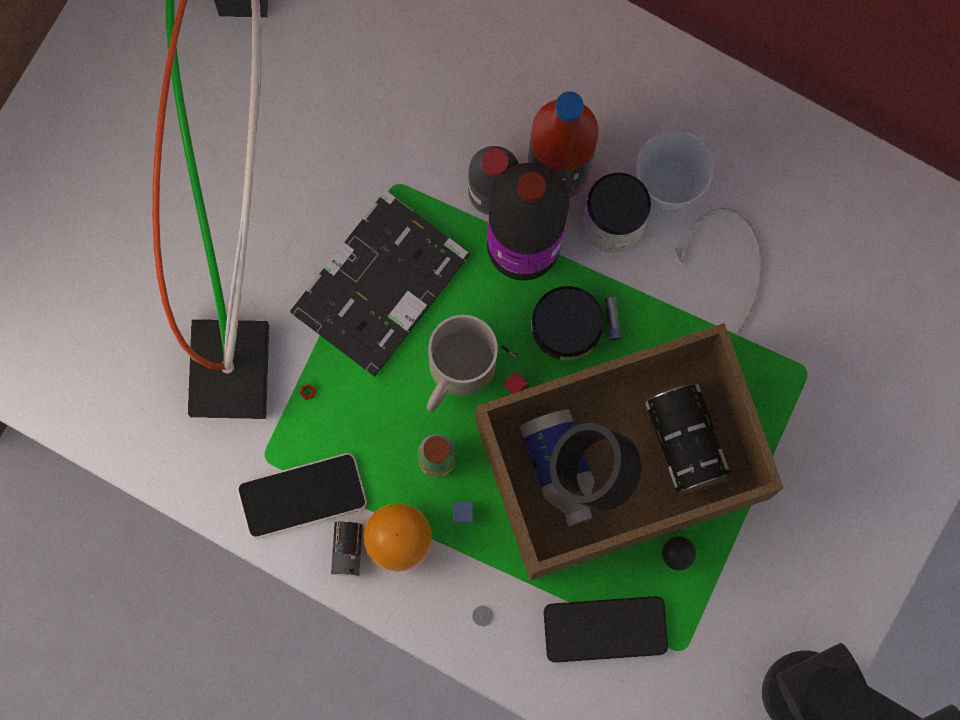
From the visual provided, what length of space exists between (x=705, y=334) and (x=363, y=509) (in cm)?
45.2

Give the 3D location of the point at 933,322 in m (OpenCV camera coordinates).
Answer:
(0.541, -0.045, 3.005)

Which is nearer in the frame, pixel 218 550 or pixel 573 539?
pixel 573 539

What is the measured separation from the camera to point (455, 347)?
117.69 inches

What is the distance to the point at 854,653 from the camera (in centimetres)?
294.2

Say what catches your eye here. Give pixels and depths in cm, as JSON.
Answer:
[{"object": "phone", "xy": [301, 495], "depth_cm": 295.5}, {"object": "battery", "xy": [612, 318], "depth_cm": 298.7}]

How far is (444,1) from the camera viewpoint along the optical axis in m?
3.061

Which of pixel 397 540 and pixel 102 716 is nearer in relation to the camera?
pixel 397 540

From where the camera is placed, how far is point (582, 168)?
2893mm

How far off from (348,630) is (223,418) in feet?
3.145

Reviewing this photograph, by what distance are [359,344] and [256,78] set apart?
1.268 feet

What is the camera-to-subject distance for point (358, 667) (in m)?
3.857

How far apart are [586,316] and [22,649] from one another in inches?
51.59

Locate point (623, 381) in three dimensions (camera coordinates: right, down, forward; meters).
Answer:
(0.170, 0.025, 2.986)

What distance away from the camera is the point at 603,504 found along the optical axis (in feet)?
9.335

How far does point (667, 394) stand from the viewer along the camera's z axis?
2919 millimetres

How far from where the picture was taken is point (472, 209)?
9.911 feet
